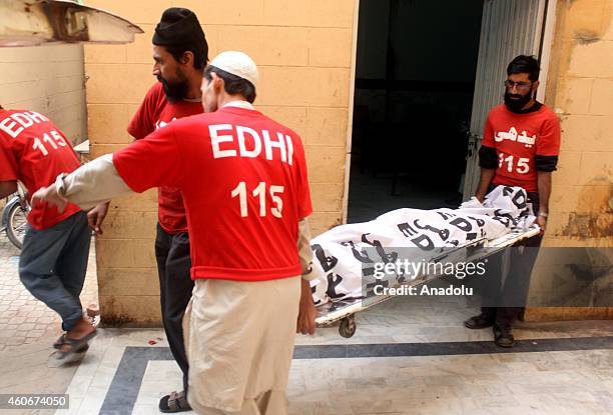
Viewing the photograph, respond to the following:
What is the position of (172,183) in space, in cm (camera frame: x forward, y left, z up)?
(186, 45, 8)

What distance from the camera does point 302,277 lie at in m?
2.18

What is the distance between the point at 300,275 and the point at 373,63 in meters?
8.00

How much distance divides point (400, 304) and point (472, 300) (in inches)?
21.8

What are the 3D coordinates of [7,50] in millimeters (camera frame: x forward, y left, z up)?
(5316, 2879, 1514)

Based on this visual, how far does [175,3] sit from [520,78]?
2048 millimetres

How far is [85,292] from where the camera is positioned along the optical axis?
4285 millimetres

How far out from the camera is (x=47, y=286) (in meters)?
3.06

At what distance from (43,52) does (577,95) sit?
17.9ft

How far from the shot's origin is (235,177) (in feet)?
5.98

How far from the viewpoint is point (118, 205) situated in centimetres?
342

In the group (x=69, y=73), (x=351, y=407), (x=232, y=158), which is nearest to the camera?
(x=232, y=158)

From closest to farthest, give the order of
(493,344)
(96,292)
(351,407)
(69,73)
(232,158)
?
(232,158), (351,407), (493,344), (96,292), (69,73)

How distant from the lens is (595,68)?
3.55 metres

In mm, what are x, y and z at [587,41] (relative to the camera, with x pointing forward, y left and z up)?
(3506, -1784, 1056)

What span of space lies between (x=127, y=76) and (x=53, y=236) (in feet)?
3.34

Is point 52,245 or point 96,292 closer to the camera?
point 52,245

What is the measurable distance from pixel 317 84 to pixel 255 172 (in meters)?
1.68

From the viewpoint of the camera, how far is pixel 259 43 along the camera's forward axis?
3.28 meters

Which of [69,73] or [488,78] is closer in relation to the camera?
[488,78]

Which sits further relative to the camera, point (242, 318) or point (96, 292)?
point (96, 292)

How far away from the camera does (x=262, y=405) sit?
208cm

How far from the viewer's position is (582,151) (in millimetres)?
3680
